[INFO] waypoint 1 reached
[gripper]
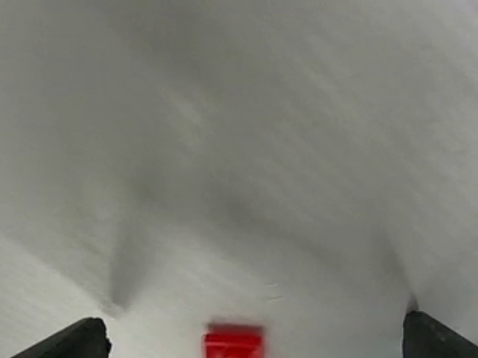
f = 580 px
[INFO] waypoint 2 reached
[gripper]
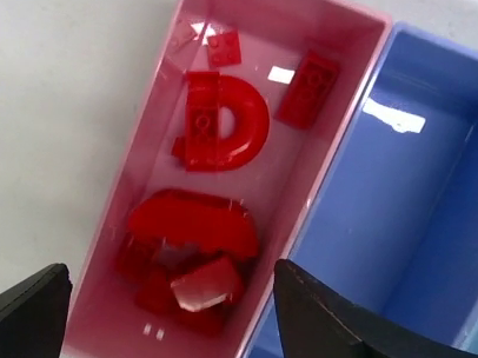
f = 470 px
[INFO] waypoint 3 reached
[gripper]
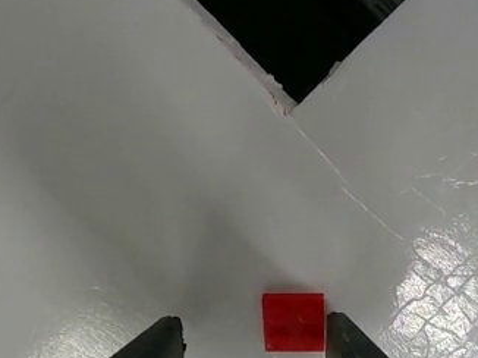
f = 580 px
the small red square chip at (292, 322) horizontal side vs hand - right
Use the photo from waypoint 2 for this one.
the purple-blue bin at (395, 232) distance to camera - 0.24 meters
